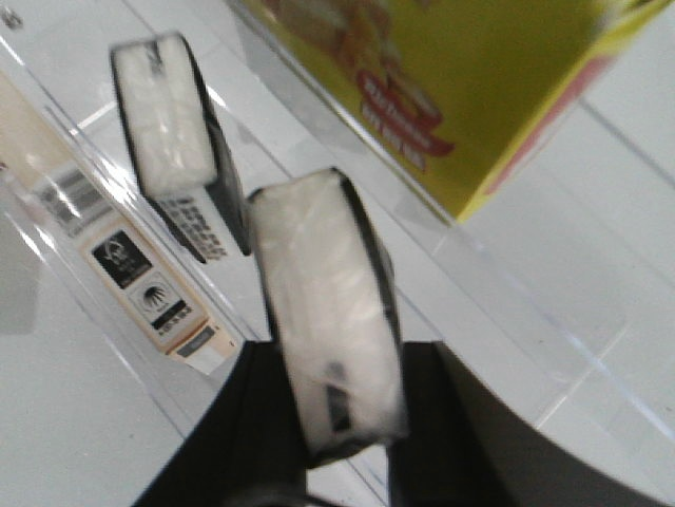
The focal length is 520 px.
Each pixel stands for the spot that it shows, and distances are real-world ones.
How far from the spot at (83,166) is the spot at (494,307)?
Answer:
0.228m
How far from the spot at (564,368) is the spot at (81,333)?
Answer:
0.269m
How far from the spot at (165,85) is the spot at (550,289)?
Answer:
0.246m
